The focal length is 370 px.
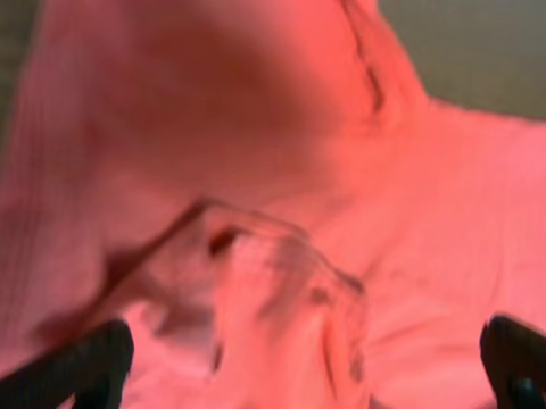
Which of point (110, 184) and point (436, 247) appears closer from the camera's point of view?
point (110, 184)

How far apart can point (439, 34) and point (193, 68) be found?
18.8cm

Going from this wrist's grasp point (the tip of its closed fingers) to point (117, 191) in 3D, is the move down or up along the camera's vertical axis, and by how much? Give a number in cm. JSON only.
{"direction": "up", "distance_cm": 4.0}

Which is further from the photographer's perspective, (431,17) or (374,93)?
(431,17)

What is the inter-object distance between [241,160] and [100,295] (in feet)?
0.304

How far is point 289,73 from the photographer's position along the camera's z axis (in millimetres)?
213

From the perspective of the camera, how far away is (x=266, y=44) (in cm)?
20.8

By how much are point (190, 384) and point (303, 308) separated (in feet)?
0.229

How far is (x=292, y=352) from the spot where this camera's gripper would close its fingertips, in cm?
12.3

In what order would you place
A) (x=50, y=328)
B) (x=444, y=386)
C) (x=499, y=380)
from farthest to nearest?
(x=444, y=386), (x=50, y=328), (x=499, y=380)

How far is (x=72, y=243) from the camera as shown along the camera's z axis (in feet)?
0.555

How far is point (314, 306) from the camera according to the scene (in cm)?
21.4

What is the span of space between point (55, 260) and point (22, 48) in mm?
91

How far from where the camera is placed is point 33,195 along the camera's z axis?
0.164 m

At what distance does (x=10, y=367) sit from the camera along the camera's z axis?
0.159 m

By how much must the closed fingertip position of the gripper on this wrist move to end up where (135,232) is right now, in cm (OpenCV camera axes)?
(-7.2, -2.1, 8.4)

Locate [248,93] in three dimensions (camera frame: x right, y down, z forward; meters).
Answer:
(-0.013, -0.060, 0.203)

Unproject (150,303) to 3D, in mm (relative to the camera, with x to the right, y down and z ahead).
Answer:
(-57, 47, 179)

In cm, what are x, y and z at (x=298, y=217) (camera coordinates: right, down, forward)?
(1.5, 0.8, 21.2)

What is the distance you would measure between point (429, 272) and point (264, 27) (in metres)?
0.192

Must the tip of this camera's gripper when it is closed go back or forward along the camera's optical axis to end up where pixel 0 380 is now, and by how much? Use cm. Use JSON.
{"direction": "back", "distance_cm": 2.9}

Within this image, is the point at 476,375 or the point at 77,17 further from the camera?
the point at 476,375

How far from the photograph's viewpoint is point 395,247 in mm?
240

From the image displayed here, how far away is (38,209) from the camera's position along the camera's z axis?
165 mm

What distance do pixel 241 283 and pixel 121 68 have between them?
4.73 inches

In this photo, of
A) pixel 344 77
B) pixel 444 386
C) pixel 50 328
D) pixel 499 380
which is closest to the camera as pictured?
pixel 499 380

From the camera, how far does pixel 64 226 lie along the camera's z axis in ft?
0.551
